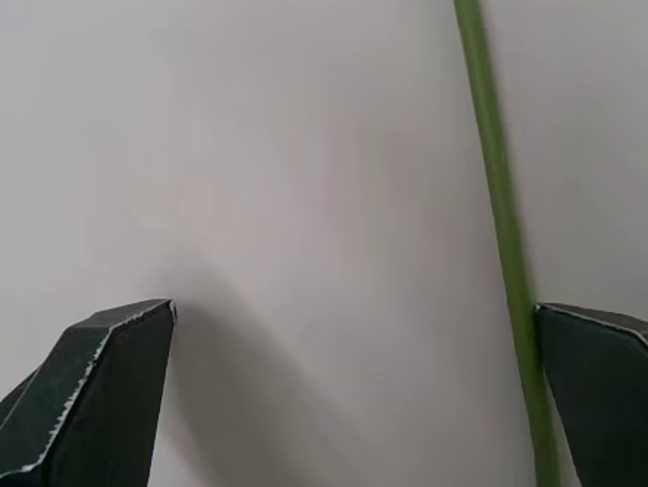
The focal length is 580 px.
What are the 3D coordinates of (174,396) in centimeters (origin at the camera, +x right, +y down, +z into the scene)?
(-2.7, 2.8, 10.3)

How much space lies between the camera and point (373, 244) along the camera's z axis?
0.102 meters

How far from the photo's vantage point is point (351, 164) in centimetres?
10.4

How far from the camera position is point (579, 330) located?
0.280 ft

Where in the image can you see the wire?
[498,197]

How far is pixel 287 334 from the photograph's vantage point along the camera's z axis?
10.2 centimetres

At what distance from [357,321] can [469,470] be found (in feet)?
0.104

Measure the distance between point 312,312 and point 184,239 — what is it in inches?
1.06

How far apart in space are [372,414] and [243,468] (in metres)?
0.025

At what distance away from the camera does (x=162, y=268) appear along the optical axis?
0.106 meters

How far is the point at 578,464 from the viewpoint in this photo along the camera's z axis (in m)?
0.085

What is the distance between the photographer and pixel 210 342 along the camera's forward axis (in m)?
0.104

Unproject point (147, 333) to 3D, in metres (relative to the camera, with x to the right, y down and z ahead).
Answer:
(-0.026, 0.013, 0.086)

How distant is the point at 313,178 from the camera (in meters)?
0.104

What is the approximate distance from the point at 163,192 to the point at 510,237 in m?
0.062
